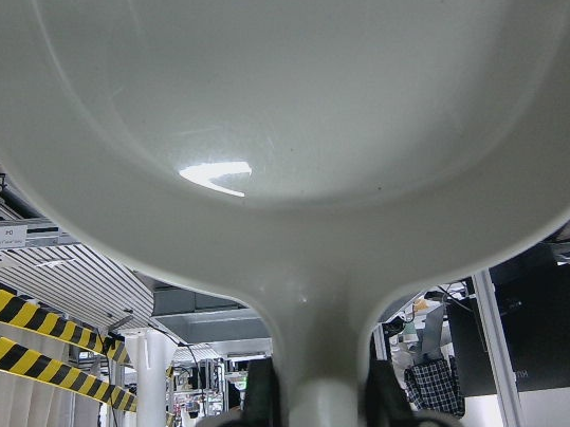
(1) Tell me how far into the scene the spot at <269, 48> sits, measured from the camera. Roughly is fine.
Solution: approx. 21 centimeters
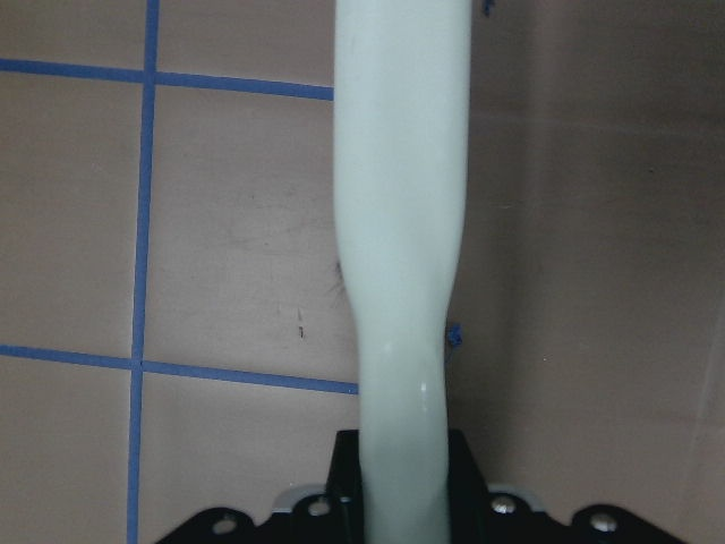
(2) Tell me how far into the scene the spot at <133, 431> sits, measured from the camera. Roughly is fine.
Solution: approx. 46 centimeters
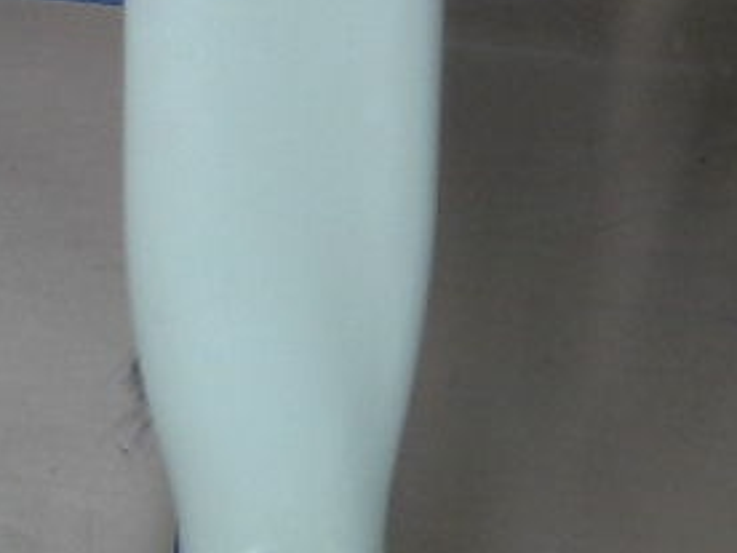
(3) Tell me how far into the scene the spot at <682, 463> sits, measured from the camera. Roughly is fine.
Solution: approx. 46 centimeters
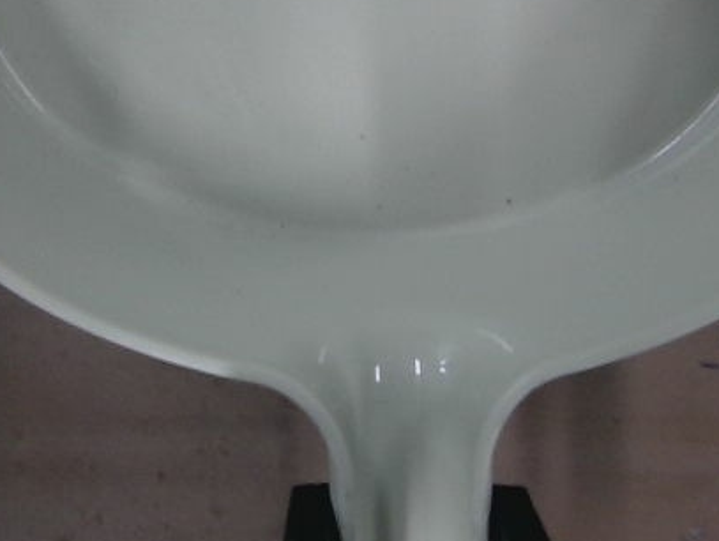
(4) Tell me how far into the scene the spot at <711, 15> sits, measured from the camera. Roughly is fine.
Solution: approx. 22 centimeters
